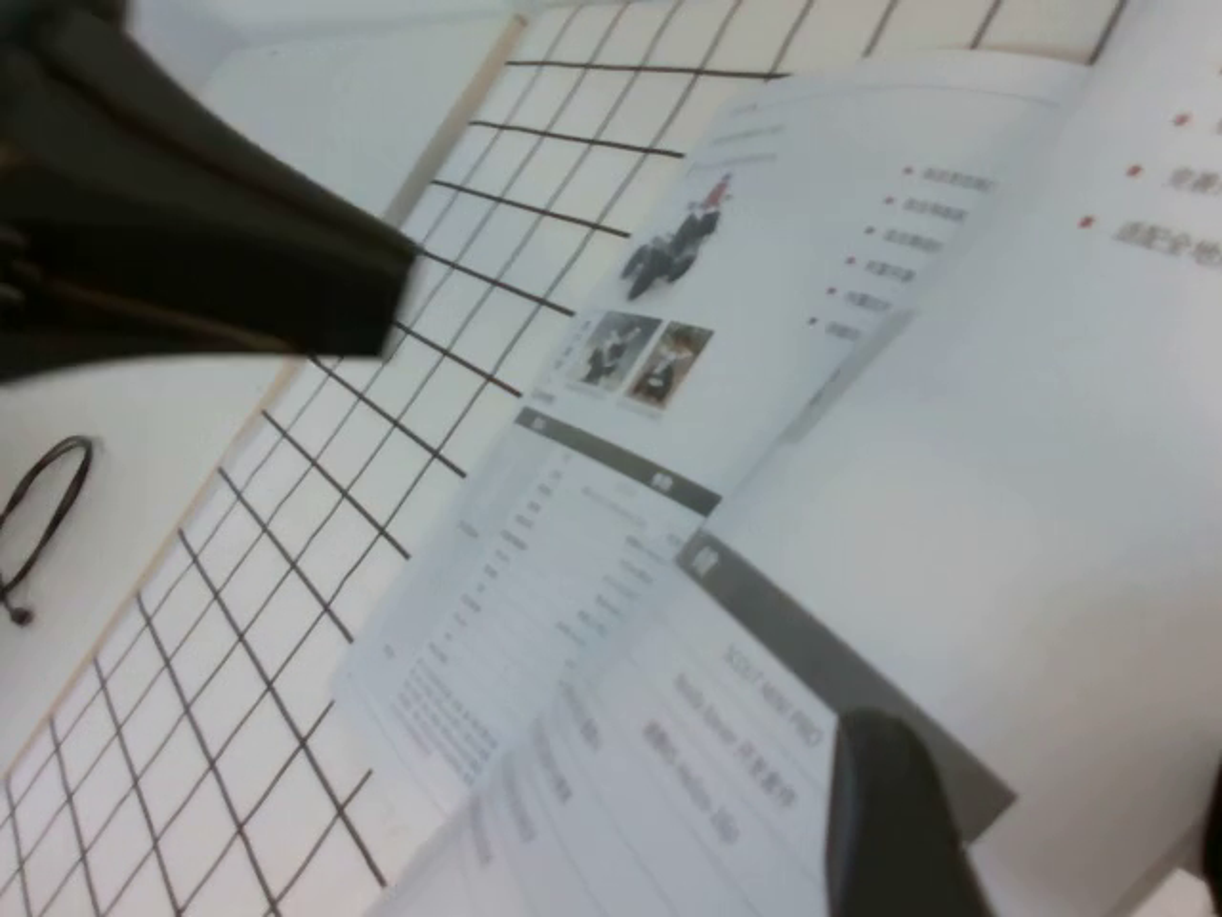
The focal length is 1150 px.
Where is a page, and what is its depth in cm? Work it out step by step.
Pixel: (829, 186)
Edge pixels: (379, 747), (937, 56)
Size in pixels = sqrt((937 - 379)^2 + (747 - 56)^2) = 888 px
Actual size ≈ 29.7 cm
Distance from the camera = focal length * actual size / size in pixels = 1150 * 29.7 / 888 = 38.5 cm
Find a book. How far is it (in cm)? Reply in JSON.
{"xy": [898, 262], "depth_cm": 33.5}
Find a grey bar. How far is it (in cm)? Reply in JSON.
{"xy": [673, 486], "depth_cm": 35.7}
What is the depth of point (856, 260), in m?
0.345
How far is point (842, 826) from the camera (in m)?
0.092
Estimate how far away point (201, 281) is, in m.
0.215
